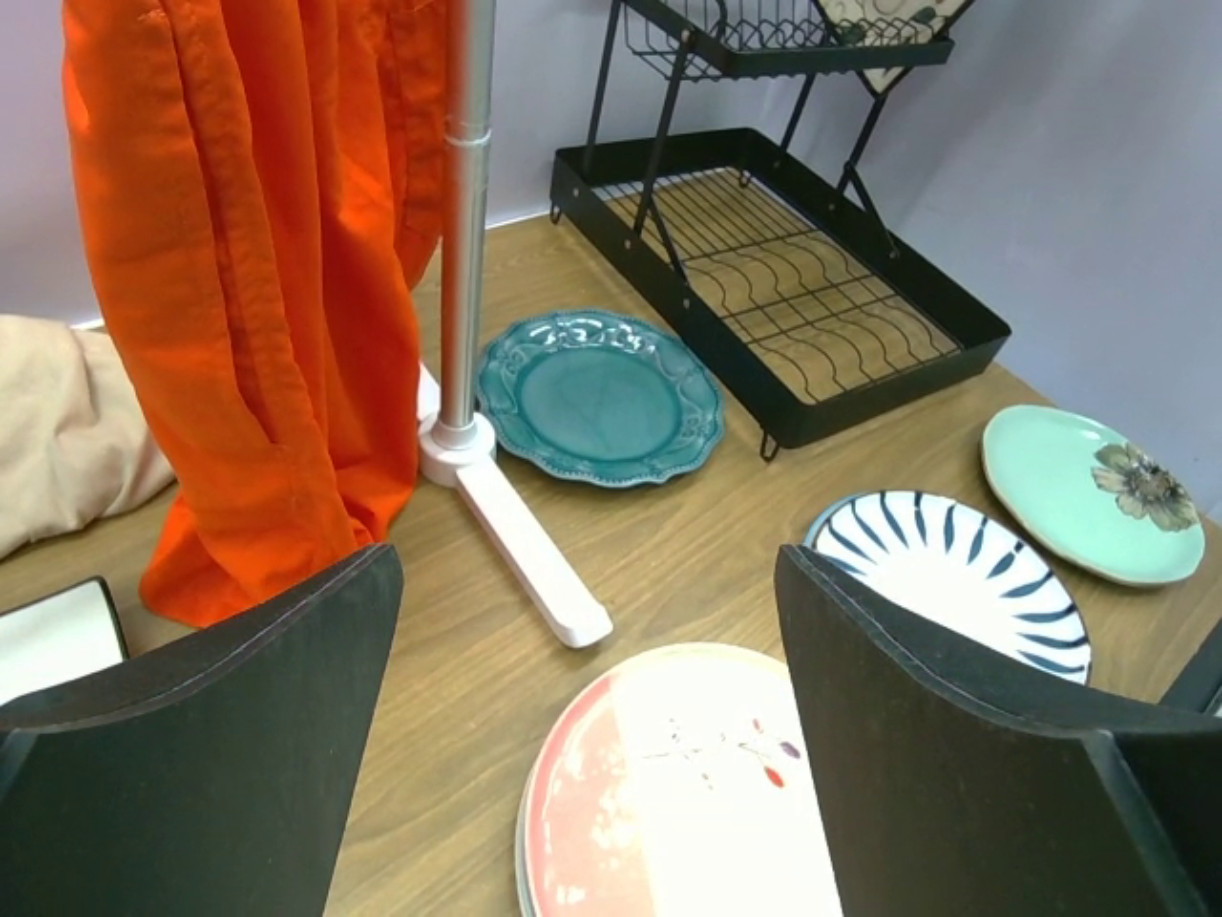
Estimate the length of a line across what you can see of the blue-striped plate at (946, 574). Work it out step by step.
Physical span ≈ 19.5 cm
Edges: (833, 506), (1087, 633)
Apparent span = sqrt((1087 - 833)^2 + (633 - 506)^2) = 284 px
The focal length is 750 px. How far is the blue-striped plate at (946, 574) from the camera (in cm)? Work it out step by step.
Distance from the camera = focal length * physical span / apparent span = 750 * 19.5 / 284 = 51.5 cm
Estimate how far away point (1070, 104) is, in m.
0.682
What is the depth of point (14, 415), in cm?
46.5
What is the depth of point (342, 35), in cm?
30.3
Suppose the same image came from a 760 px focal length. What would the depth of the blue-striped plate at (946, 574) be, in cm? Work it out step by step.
Distance from the camera = focal length * physical span / apparent span = 760 * 19.5 / 284 = 52.2 cm
